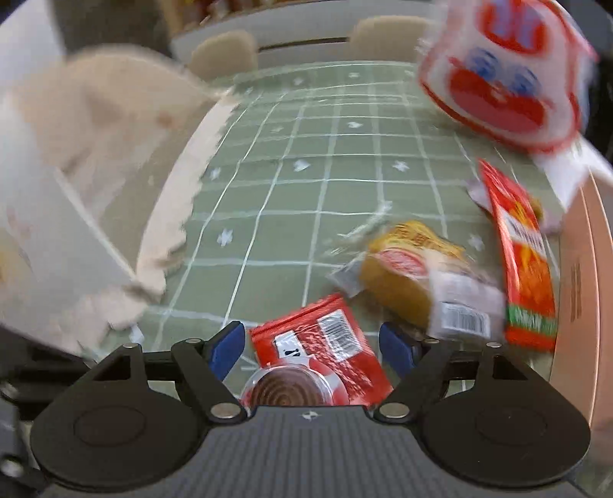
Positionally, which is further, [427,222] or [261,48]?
[261,48]

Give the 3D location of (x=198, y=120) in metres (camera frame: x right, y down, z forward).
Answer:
(-0.166, -0.207, 0.365)

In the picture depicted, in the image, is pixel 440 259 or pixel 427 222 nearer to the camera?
pixel 440 259

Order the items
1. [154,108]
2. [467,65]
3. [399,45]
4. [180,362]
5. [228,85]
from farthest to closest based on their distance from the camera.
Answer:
[399,45] → [228,85] → [154,108] → [467,65] → [180,362]

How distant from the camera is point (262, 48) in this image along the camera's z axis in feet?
3.25

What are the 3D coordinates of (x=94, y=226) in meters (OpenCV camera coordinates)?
(-0.173, -0.027, 0.180)

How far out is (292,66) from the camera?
17.51 inches

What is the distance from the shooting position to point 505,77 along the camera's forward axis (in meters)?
0.21

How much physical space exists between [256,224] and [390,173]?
0.13m

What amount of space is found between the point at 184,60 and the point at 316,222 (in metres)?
1.39

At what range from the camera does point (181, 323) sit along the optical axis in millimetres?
179

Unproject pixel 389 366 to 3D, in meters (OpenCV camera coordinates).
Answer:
(0.043, 0.059, 0.146)

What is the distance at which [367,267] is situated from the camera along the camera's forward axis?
0.16 m

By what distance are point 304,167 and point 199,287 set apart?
0.15 m

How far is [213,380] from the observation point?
69 millimetres

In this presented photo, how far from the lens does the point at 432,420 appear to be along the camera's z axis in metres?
0.05

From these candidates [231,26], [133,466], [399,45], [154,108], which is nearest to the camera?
[133,466]

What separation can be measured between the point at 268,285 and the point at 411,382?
0.14 m

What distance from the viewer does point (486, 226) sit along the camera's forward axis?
195 mm

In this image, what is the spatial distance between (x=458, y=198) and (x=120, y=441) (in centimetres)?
25.9

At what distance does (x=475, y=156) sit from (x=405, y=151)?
0.260ft

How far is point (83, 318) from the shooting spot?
18.0 cm

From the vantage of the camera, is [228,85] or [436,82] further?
[228,85]
